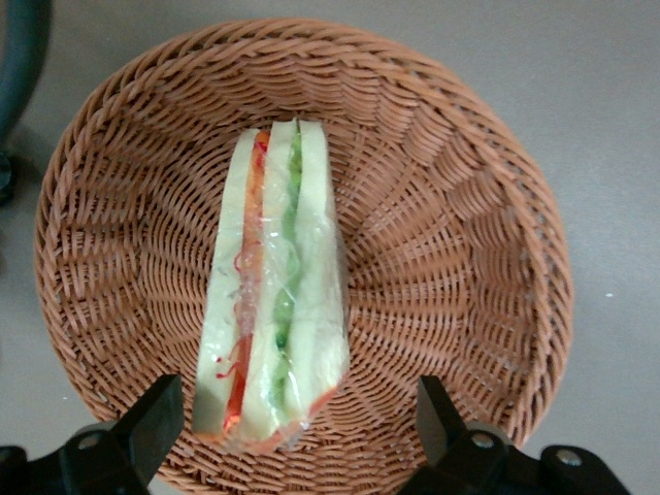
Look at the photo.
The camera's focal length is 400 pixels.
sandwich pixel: (273, 299)
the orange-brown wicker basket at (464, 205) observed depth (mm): 214
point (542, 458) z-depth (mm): 96
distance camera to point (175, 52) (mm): 186
